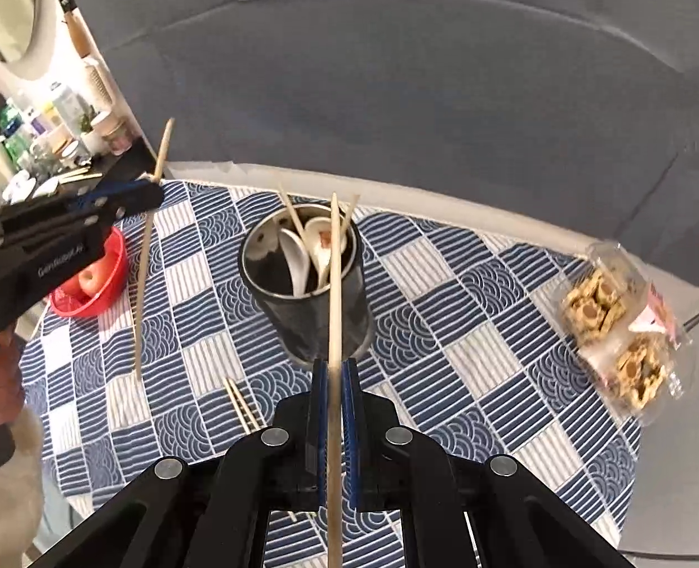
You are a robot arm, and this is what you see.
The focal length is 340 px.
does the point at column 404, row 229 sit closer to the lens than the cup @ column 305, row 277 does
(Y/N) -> N
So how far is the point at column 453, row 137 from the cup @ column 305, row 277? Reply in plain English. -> Measured in 3D, the distance from the point at column 453, row 137 to the cup @ column 305, row 277 is 10.6 inches.
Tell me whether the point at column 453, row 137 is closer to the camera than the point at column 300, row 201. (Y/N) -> Y
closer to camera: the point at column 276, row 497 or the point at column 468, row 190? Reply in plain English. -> Between the point at column 276, row 497 and the point at column 468, row 190, the one more in the foreground is the point at column 276, row 497.
